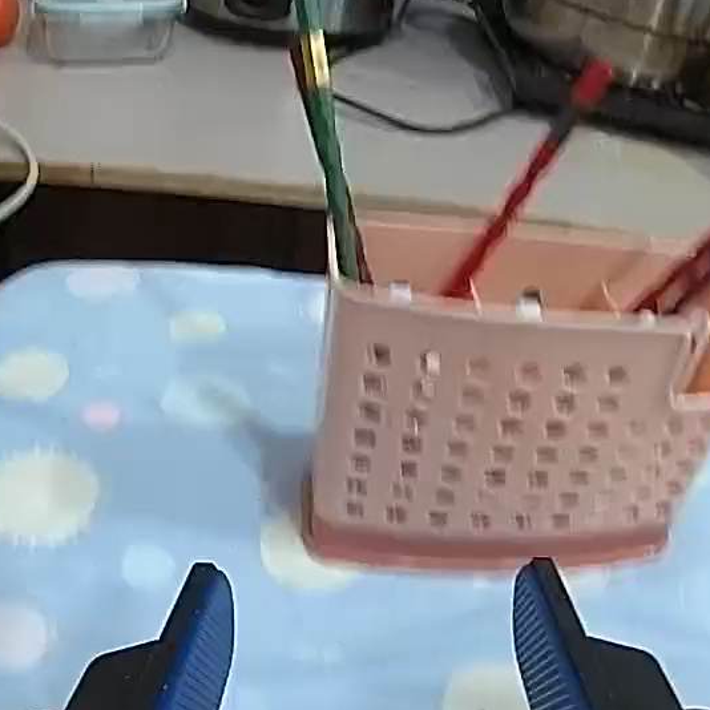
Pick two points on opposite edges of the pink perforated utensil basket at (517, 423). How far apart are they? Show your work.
Real size ~ 15.5 cm
Edges: (512, 562), (542, 226)
Size in the image = sqrt((542 - 512)**2 + (562 - 226)**2) = 337 px
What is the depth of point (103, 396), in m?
0.435
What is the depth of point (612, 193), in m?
0.666
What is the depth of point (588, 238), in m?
0.347
